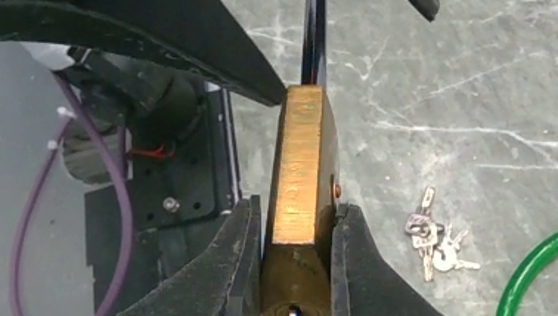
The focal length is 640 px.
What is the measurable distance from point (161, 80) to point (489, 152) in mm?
251

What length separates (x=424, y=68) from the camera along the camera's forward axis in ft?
1.729

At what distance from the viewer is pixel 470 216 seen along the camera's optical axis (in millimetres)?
468

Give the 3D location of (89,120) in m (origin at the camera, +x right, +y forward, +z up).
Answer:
(-0.148, 0.516, 0.030)

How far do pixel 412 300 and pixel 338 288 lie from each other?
0.011 metres

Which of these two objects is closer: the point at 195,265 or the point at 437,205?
the point at 195,265

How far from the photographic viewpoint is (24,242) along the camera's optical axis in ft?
1.833

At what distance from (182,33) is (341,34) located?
14.84 inches

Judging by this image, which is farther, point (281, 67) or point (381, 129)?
point (281, 67)

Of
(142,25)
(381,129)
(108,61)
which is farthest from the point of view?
(381,129)

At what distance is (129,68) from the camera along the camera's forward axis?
1.450 ft

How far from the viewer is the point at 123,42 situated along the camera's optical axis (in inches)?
7.55

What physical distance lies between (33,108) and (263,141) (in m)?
0.230

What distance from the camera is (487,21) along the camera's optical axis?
1.732 feet

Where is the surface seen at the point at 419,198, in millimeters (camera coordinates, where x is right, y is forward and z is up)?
(108, 483, -31)

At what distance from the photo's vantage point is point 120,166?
1.798ft

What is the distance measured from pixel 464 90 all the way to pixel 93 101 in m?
0.284

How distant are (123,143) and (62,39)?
386 millimetres

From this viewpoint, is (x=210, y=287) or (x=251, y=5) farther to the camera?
(x=251, y=5)

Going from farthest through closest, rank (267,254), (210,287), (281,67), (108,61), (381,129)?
(281,67) > (381,129) > (108,61) > (267,254) > (210,287)

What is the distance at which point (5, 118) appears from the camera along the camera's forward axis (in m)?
0.619

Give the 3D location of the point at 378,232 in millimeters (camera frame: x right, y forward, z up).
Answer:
(76, 483, -56)

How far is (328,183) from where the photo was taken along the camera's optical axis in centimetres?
13.9
